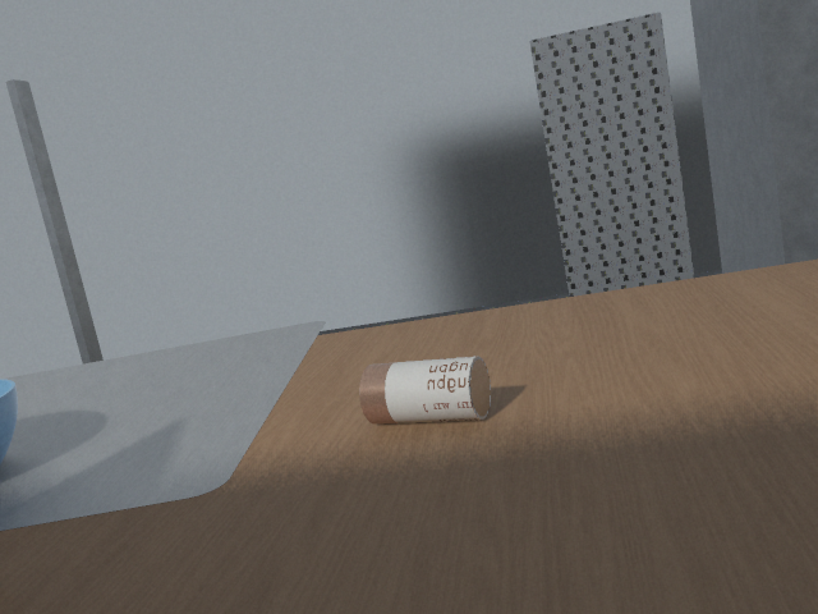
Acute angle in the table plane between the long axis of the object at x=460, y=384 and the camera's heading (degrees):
65
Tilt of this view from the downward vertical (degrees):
80
